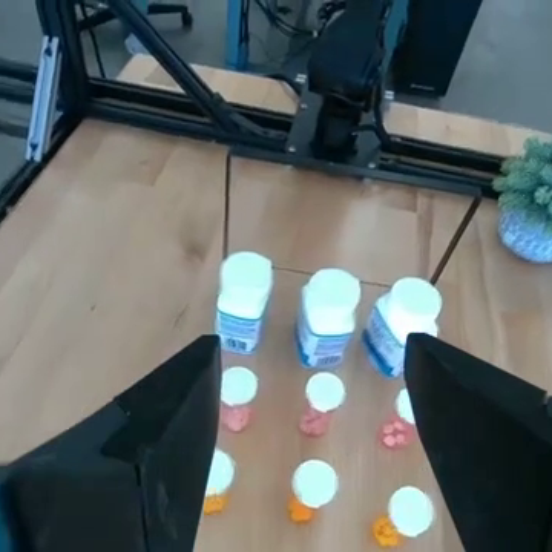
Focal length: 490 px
1. Operator question: is the bottle seen at <330, 292> to the gripper's left in this view?
(1) Yes
(2) No
2
2. the white cap seen at <313, 480> less than 4 inches from the end effector fingertips
(1) Yes
(2) No
2
3. Advance the TCP 7.7 inches along its approach direction: would it remain short of the bottle seen at <330, 292>?
(1) No
(2) Yes
2
